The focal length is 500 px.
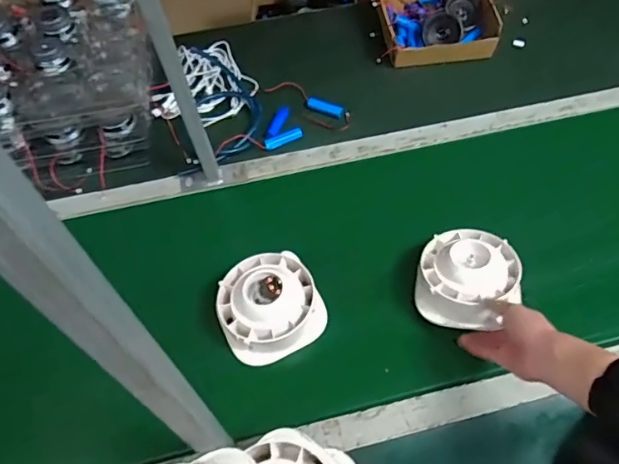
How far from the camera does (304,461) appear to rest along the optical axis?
0.497m

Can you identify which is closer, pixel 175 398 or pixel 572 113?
pixel 175 398

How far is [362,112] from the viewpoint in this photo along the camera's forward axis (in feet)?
3.242

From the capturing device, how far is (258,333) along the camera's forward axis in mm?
649

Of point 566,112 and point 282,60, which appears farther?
point 282,60

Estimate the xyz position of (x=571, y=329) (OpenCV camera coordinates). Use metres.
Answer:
(0.501, 0.187, 0.942)

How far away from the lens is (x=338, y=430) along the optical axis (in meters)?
0.611

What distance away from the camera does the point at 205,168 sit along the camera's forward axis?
0.791m

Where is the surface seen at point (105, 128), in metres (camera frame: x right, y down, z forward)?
(-0.322, -0.164, 0.808)

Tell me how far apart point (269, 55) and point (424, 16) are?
317 mm

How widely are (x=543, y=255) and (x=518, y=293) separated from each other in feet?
1.147

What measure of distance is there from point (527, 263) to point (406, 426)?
20.24 inches

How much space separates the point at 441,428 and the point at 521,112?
0.553 metres

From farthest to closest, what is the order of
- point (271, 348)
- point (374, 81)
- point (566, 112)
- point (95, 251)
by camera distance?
point (374, 81), point (566, 112), point (95, 251), point (271, 348)

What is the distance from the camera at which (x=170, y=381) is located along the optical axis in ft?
1.247

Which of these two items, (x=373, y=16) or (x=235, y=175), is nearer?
(x=235, y=175)

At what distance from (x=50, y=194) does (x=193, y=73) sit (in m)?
0.330

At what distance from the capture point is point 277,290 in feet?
2.128

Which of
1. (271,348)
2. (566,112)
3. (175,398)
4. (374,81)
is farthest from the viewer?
(374,81)

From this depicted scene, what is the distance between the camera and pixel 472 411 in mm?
608

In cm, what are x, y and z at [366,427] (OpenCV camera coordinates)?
(6.9, 23.3, 60.9)

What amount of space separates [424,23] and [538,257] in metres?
0.510

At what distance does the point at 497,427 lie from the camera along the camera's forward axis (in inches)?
23.81
